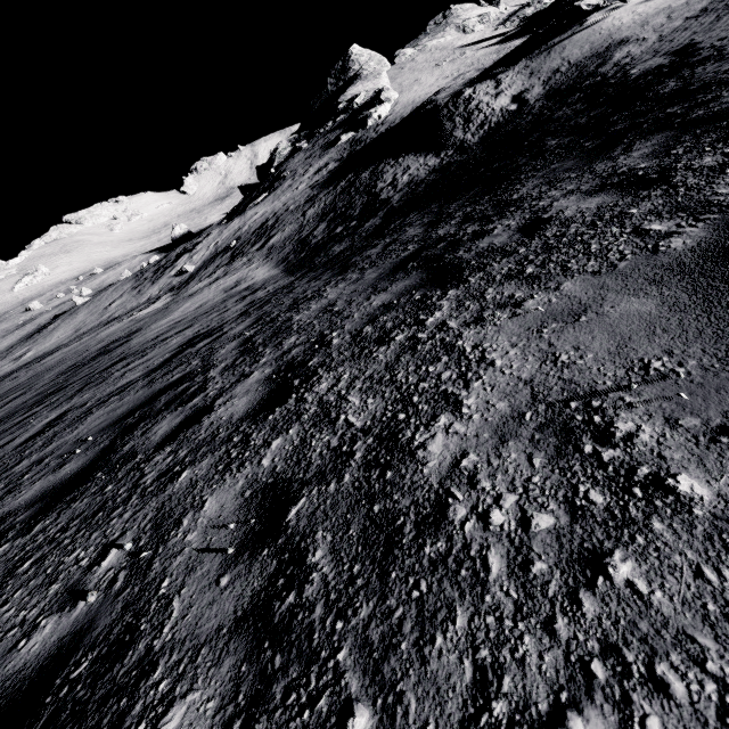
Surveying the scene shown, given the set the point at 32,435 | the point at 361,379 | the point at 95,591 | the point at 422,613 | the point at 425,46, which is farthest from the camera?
the point at 425,46

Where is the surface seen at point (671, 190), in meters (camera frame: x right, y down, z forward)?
(2.63, -1.49, 3.12)

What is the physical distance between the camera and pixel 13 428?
7711 millimetres

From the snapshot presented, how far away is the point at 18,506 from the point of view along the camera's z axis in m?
3.43

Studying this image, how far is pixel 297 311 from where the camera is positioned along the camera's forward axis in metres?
5.87

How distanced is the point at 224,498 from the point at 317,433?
61 centimetres

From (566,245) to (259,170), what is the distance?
6812 centimetres

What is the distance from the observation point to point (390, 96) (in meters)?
43.2

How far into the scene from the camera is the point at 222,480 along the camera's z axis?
2.20 meters

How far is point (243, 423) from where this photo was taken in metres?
2.82

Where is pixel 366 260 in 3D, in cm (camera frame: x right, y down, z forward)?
(3, -211, 739)

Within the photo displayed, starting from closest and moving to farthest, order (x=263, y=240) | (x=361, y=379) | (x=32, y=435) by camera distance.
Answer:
(x=361, y=379), (x=32, y=435), (x=263, y=240)

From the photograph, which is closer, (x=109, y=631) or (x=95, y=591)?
(x=109, y=631)

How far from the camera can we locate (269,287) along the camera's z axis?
1218 centimetres

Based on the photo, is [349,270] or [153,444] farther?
[349,270]

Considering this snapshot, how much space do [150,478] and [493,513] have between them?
97.0 inches

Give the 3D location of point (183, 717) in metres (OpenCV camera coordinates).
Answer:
(-0.55, 1.08, 1.11)

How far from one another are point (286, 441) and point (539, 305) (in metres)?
1.85

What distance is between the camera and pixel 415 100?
38.7m

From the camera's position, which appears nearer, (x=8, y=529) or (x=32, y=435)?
(x=8, y=529)

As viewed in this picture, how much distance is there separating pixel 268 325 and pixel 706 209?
5.22 meters

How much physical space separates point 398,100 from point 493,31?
96.0ft

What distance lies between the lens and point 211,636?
1.31 metres
